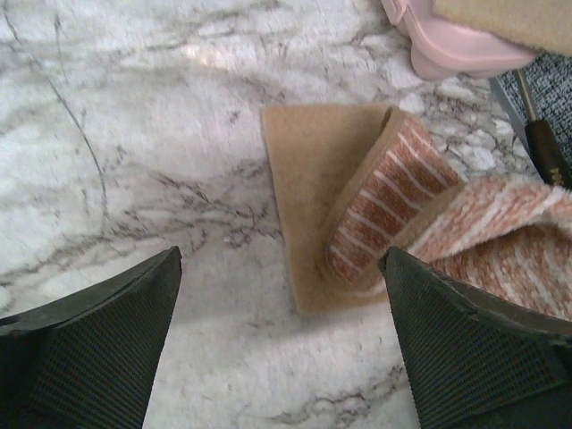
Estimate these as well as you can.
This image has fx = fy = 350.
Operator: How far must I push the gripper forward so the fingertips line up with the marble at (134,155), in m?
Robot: 0.096
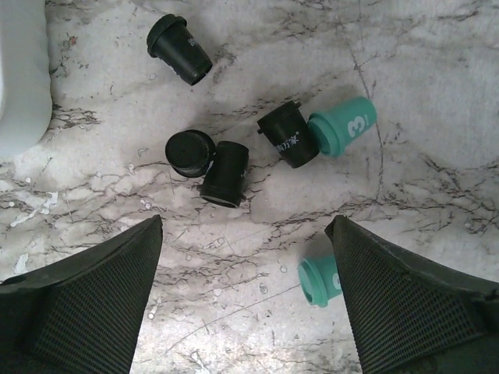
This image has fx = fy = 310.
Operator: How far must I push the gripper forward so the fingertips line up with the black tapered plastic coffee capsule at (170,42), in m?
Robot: 0.134
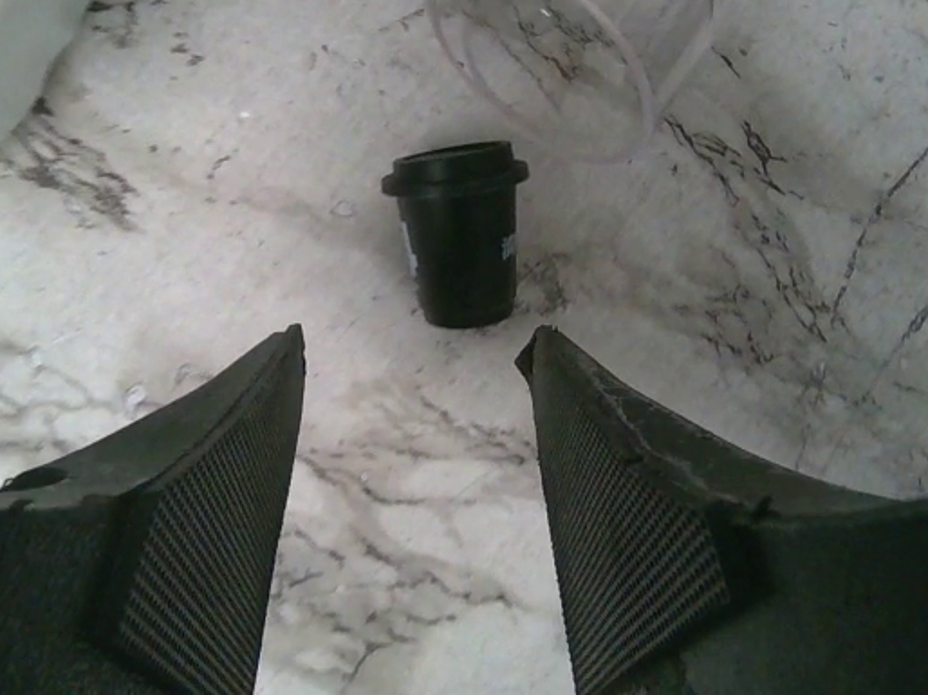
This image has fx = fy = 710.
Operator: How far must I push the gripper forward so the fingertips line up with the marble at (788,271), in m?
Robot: 0.053
